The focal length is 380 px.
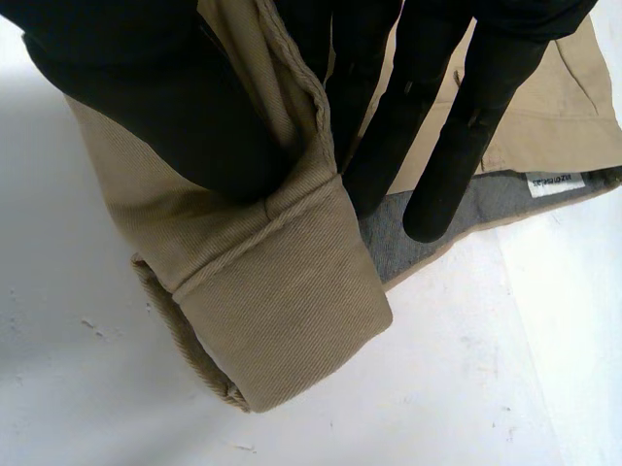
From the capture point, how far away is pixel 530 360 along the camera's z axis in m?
0.211

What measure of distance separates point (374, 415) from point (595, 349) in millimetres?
184

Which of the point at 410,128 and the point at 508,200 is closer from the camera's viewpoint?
the point at 410,128

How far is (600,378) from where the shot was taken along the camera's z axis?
0.797 ft

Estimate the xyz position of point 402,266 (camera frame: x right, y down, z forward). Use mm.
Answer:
(44, 17, 176)

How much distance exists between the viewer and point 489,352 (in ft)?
0.641

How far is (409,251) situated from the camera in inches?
7.08

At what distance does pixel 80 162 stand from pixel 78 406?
0.239 ft

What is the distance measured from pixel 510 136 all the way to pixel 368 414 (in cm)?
18.9

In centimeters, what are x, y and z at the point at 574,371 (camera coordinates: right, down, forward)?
(16.3, 8.6, 23.1)

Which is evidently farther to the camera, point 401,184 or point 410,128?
point 401,184

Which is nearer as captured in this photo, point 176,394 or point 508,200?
point 176,394

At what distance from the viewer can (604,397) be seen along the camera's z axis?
0.241 metres

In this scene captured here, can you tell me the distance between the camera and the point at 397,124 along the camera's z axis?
0.131 meters

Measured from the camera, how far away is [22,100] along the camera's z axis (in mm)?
115

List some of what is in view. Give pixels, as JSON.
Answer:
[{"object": "hemmed leg cuff", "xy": [273, 321]}]

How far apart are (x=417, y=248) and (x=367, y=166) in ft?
0.217

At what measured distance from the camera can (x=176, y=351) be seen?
12.3cm
